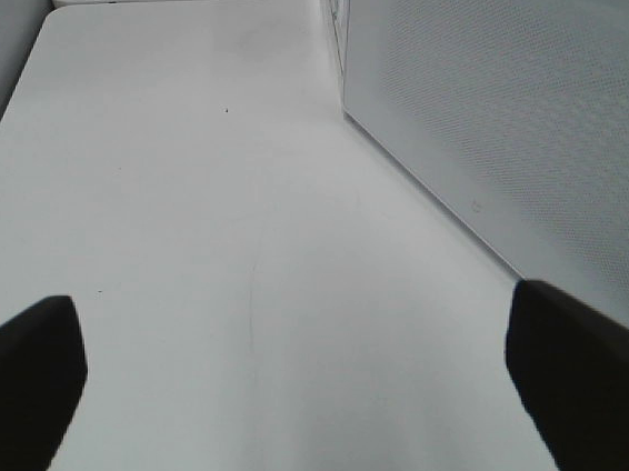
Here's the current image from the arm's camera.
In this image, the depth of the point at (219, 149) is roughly 51.7 cm.
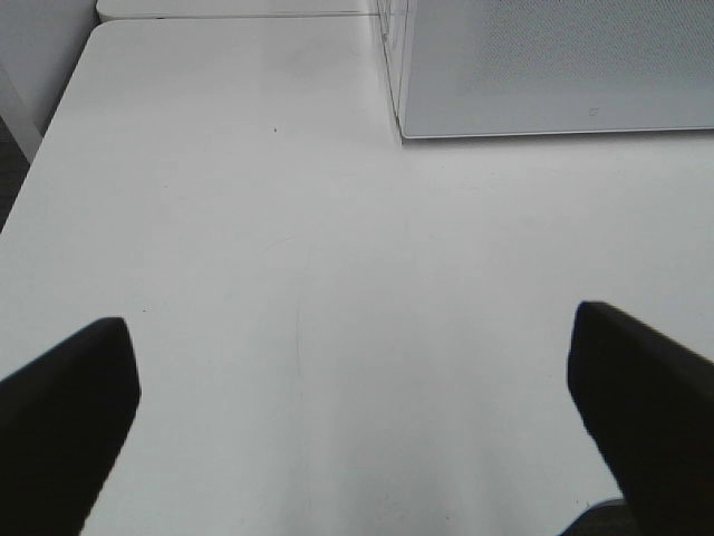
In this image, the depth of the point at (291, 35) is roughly 67.0 cm.
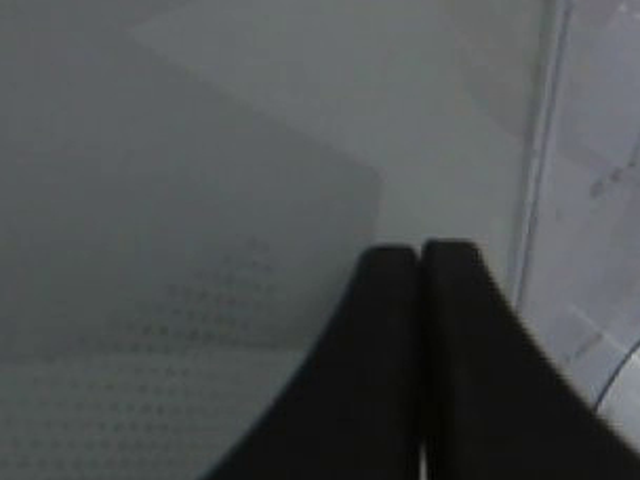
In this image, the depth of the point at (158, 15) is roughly 8.6 cm.
